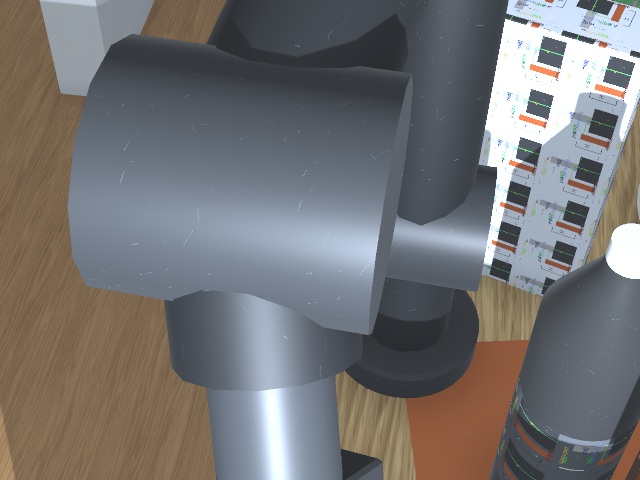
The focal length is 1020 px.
Depth of pixel <66, 108> from the viewer?
[1] 218.3 cm [2] 359.0 cm
Answer: 1
Depth of pixel <74, 469> from the viewer?
[1] 162.4 cm [2] 52.7 cm [3] 92.5 cm
Answer: 1
Depth of pixel <626, 86> from the viewer?
[1] 42.7 cm [2] 77.0 cm [3] 23.7 cm
Answer: 2
Depth of pixel <441, 156> from the viewer?
[1] 151.9 cm [2] 72.1 cm
Answer: 2
Depth of pixel <503, 163> from the viewer?
[1] 51.9 cm [2] 30.6 cm [3] 18.1 cm [4] 87.9 cm
Answer: 4
